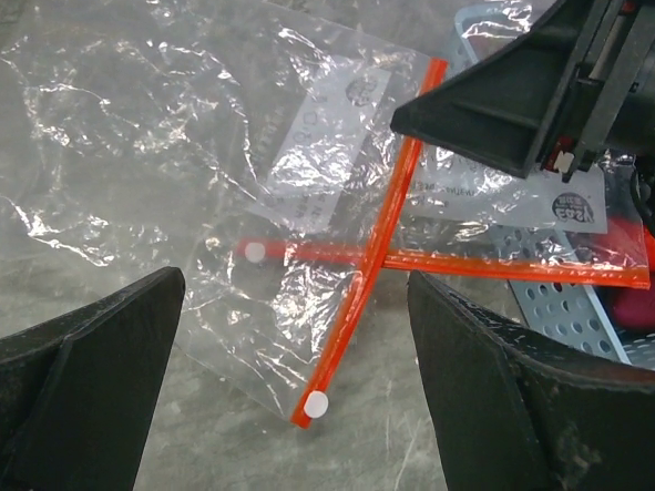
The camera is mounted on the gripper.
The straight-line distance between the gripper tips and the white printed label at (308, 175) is 21.3 centimetres.
